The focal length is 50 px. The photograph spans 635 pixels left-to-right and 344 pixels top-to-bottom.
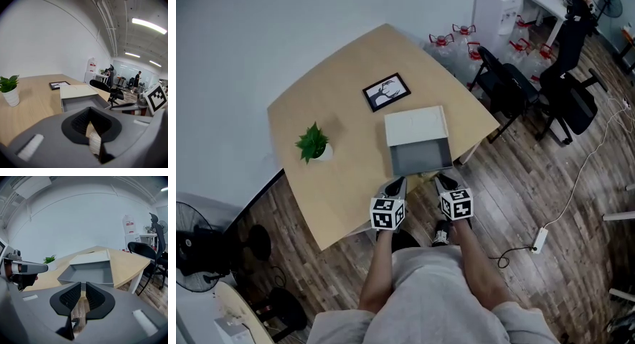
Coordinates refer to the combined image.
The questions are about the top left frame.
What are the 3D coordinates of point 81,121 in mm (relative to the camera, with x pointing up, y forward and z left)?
(-63, 71, 5)

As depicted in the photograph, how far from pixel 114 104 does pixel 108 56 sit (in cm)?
339.5

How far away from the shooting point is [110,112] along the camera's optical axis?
0.225 ft

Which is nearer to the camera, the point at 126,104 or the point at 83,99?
the point at 126,104

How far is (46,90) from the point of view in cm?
36.1

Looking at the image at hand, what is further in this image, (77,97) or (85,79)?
(85,79)

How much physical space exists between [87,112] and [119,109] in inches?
4.86

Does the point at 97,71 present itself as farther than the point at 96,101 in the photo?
Yes

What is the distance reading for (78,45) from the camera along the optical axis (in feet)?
3.437

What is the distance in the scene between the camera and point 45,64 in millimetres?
688

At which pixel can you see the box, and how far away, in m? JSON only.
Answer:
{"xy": [77, 91], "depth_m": 0.302}

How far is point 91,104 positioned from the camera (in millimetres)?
295

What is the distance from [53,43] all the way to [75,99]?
989 millimetres

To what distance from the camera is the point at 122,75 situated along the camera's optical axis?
11.512 ft

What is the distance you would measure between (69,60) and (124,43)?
4462 millimetres

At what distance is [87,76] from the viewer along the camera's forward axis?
64.74 inches

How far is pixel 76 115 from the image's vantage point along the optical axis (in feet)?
0.215

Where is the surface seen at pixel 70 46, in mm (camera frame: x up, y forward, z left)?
(804, 910, 307)
